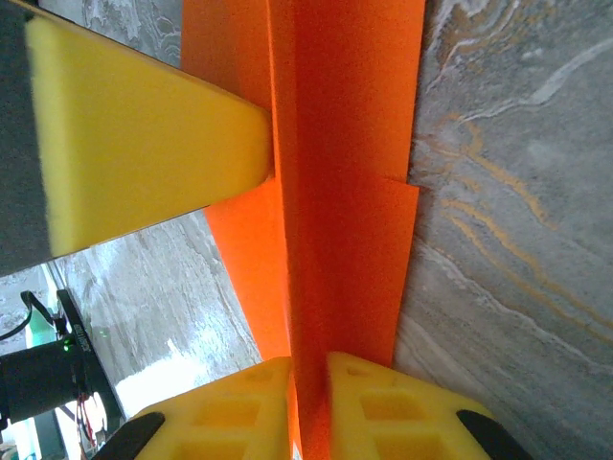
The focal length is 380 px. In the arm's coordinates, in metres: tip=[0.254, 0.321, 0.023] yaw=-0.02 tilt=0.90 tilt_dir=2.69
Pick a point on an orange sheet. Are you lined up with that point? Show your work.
Orange sheet: pixel (329, 225)
Going straight down, the gripper lands at: (312, 372)
Gap right in the image ≈ 0.005 m
Gap up in the image ≈ 0.037 m
Image right, in the arm's axes = (cos(yaw), sin(yaw)) = (cos(-0.02), sin(-0.02)) = (1.000, -0.020)
Image up, in the arm's axes = (-sin(yaw), cos(yaw)) = (0.020, 1.000)
Move = gap right · image right + gap up · image up = 0.005 · (1.000, -0.020) + 0.037 · (0.020, 1.000) = (0.006, 0.037) m
Target = tip + move = (0.254, 0.321) + (0.006, 0.037) = (0.260, 0.358) m
Length of the move = √(0.006² + 0.037²) = 0.037 m
Lined up (within 0.02 m)? 0.037 ≥ 0.02, so no
